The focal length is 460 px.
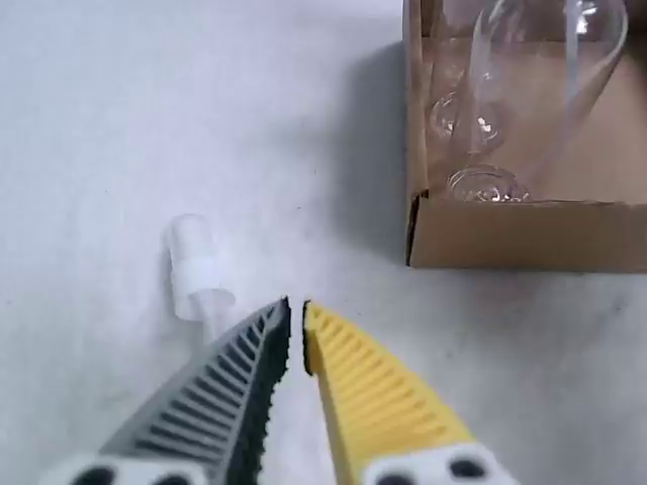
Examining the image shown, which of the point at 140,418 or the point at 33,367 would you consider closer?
the point at 140,418

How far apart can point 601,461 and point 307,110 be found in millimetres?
189

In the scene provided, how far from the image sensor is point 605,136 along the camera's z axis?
208 millimetres

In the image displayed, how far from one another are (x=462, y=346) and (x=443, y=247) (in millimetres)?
37

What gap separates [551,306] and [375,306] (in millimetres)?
65

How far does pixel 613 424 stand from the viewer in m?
0.147

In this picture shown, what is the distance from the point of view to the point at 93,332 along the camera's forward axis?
0.180 metres

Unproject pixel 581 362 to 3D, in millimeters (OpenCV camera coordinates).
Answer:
(89, 41, 158)

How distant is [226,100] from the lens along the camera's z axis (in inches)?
9.50

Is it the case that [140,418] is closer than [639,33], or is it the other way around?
[140,418]

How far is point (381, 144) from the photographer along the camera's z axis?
21.7cm

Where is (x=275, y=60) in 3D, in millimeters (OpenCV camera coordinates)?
(-27, -103, 255)

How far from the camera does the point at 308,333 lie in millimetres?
119

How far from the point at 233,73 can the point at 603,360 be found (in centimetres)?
22.0

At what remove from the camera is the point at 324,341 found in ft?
0.369

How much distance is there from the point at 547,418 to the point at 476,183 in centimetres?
9.7

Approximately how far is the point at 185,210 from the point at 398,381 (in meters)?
0.142

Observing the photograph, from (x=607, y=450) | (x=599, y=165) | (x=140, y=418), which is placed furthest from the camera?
(x=599, y=165)

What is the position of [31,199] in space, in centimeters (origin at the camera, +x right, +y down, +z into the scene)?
(-13.9, -2.1, 21.8)

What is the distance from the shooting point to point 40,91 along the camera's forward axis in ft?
0.849

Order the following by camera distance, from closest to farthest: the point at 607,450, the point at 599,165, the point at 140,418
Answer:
the point at 140,418 → the point at 607,450 → the point at 599,165

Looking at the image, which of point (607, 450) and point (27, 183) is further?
point (27, 183)

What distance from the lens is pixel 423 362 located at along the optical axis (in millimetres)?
163
